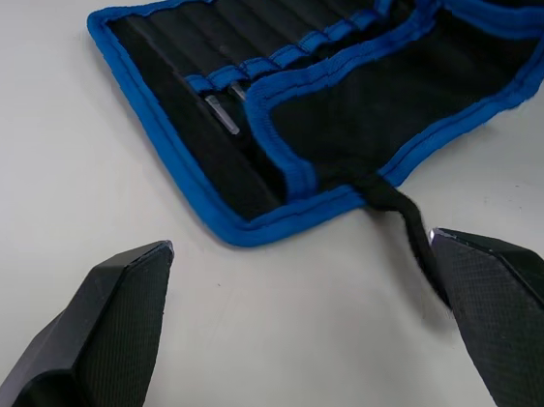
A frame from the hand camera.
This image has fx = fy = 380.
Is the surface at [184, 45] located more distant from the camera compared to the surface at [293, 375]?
Yes
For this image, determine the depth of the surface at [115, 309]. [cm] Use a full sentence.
From where the picture was taken, the surface at [115, 309] is about 6.5 cm away.
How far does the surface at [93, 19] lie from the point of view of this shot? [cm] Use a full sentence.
The surface at [93, 19] appears at a camera distance of 19.6 cm.
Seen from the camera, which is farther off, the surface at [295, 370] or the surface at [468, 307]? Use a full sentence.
Comparing the surface at [468, 307] and the surface at [295, 370], the more distant object is the surface at [295, 370].
